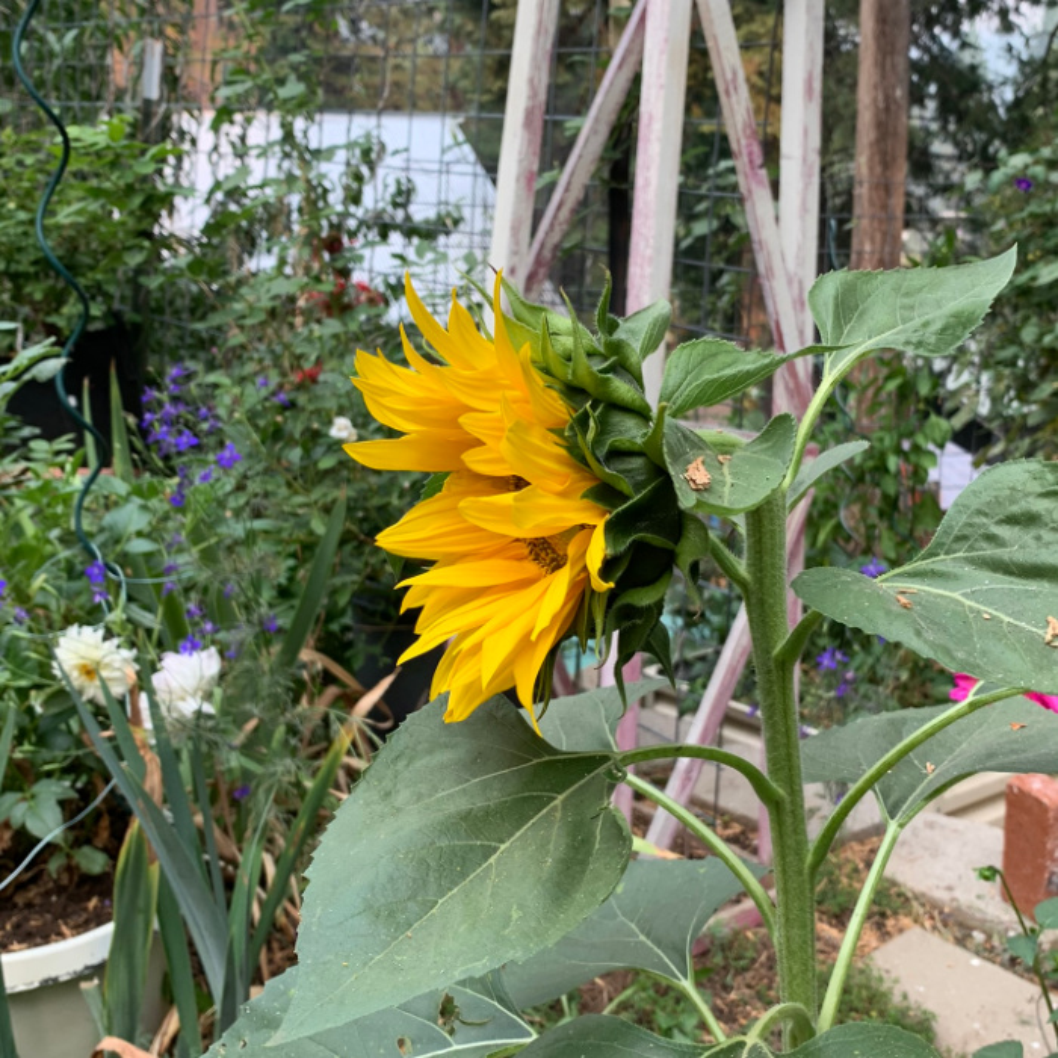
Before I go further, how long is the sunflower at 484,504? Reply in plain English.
I make the sunflower at 484,504 about 18.5 centimetres.
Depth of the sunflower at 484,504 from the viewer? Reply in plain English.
Its depth is about 71.1 centimetres.
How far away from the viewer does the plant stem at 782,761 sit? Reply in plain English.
Depth: 80.5 centimetres.
